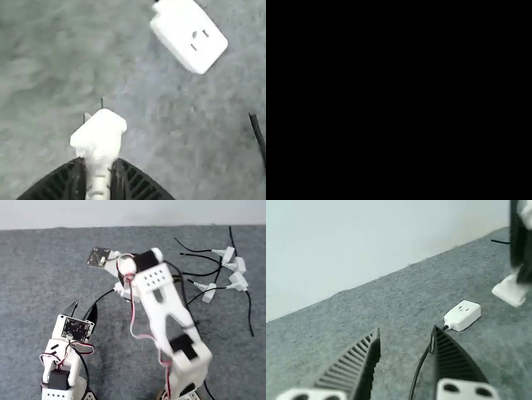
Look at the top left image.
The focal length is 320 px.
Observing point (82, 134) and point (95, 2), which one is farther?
point (95, 2)

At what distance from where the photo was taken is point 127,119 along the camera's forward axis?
0.243 meters

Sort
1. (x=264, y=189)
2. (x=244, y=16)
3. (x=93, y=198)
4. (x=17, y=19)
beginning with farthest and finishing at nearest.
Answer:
(x=264, y=189) → (x=244, y=16) → (x=17, y=19) → (x=93, y=198)

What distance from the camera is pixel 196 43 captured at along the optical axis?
0.729ft

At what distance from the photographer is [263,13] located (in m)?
0.246

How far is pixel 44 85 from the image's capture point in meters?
0.226

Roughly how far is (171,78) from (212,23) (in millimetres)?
48

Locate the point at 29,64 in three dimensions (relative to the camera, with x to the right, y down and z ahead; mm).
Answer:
(-72, -24, 221)

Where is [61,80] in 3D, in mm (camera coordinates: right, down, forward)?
(-51, -14, 227)

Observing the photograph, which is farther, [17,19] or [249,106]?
[249,106]

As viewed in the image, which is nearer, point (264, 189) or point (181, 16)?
point (181, 16)

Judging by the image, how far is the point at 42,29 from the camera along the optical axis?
0.217 meters

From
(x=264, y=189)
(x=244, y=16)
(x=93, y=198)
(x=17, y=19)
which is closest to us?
(x=93, y=198)

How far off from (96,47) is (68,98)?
0.042 m

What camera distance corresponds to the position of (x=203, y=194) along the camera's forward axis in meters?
0.273

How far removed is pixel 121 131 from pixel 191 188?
0.156 metres

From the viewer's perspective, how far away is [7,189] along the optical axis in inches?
9.36

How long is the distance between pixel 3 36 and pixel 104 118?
12.1cm

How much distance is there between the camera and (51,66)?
0.734ft

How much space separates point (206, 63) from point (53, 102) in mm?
113

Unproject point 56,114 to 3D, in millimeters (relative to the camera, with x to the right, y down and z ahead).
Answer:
(-56, 11, 232)

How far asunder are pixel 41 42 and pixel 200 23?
0.358ft

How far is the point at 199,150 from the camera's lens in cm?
26.2
